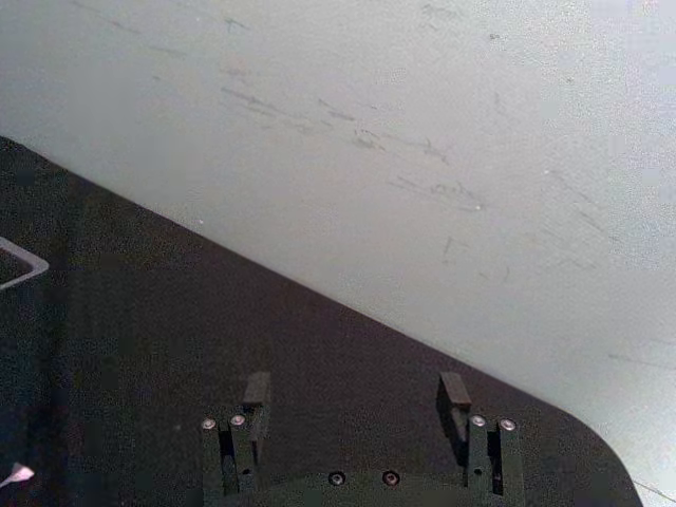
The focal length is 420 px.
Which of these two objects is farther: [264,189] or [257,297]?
[264,189]

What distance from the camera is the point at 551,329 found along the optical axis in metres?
0.407

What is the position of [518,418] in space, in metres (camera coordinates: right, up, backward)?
(0.171, -0.155, -0.386)

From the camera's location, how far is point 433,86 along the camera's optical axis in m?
0.359

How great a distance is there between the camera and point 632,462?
0.435 m

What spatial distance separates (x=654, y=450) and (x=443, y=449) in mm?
268

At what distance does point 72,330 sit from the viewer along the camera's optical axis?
0.294 m

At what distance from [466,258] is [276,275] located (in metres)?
0.197

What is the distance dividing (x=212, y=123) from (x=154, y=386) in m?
0.269

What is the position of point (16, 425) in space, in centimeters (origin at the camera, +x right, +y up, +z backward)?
(-17.9, -9.7, -23.2)

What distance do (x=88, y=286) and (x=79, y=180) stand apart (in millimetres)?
202

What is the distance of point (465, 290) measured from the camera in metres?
0.418

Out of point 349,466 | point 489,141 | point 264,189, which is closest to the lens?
point 349,466

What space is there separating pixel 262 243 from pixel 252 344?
0.482ft

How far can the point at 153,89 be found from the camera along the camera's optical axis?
43.3 cm

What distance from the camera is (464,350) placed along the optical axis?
17.44 inches

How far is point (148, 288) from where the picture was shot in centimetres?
35.9

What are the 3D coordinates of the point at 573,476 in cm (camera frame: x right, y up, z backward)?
(20.2, -19.0, -35.0)

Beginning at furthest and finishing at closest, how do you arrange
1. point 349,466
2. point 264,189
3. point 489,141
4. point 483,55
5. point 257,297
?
1. point 264,189
2. point 257,297
3. point 489,141
4. point 483,55
5. point 349,466

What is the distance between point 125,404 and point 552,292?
370 mm

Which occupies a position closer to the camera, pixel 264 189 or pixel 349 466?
pixel 349 466

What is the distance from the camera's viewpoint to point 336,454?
28.7 cm

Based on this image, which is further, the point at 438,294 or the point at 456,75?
the point at 438,294
